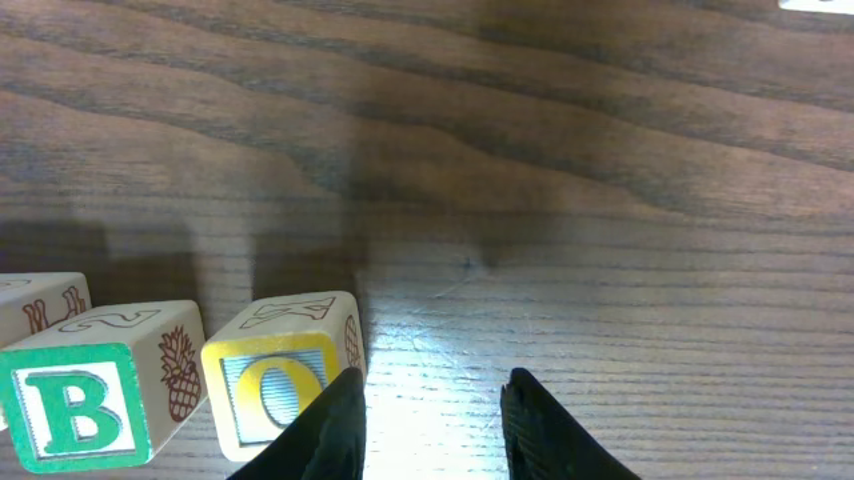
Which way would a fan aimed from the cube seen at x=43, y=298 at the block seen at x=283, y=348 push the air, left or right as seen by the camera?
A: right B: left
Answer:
A
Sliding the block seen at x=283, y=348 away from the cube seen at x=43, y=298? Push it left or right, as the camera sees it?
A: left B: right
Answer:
B
